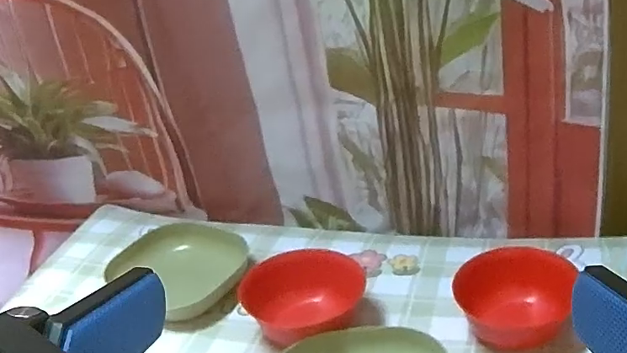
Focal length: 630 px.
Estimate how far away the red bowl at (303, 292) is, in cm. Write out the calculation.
Real size ≈ 11.7 cm
Edges: (246, 313), (364, 271)
Size in pixels = √((364 − 246)² + (313 − 271)²) = 125 px
Depth = focal length × real size ÷ size in pixels = 630 × 11.7 ÷ 125 = 59.0 cm
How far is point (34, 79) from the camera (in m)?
0.739
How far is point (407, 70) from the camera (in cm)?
66.8
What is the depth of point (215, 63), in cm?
70.2
